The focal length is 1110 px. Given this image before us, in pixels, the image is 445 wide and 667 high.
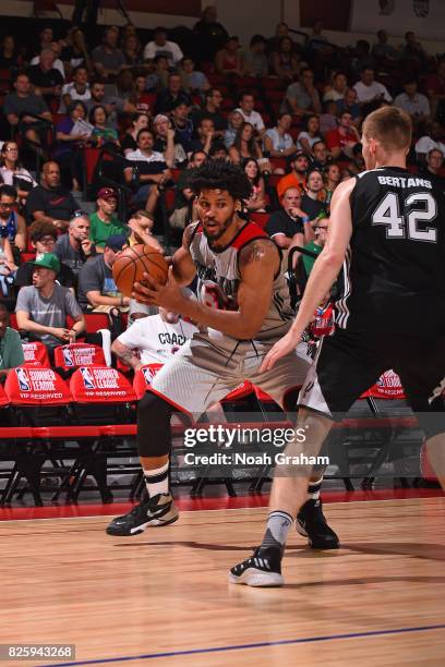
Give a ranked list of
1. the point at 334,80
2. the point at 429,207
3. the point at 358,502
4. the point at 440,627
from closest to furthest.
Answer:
the point at 440,627 < the point at 429,207 < the point at 358,502 < the point at 334,80

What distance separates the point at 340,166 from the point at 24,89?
14.5 ft

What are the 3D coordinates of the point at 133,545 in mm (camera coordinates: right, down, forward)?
(-436, 1042, 5453)

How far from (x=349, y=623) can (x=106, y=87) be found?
12.1 m

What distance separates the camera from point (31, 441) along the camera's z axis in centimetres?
807

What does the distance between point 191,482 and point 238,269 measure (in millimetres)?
3473

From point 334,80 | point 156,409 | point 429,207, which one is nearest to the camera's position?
point 429,207

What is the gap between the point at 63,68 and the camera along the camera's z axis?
14852 mm

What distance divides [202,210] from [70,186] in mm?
8258

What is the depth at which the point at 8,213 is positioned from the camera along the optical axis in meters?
10.7

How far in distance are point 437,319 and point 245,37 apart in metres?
16.1

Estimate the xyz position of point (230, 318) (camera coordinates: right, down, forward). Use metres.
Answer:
(0.04, -0.06, 4.79)

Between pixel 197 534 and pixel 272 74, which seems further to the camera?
pixel 272 74

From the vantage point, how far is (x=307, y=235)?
471 inches

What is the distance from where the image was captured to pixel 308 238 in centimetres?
1193

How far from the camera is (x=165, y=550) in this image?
17.3 ft

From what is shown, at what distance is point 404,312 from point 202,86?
40.6 feet

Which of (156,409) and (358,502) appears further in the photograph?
(358,502)

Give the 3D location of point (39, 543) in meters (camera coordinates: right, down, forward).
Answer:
(-0.91, 1.05, 5.54)

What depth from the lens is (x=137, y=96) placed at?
1460 cm

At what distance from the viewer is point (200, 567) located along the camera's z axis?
4.79m

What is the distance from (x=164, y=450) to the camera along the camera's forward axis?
211 inches

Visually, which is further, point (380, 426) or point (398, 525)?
point (380, 426)
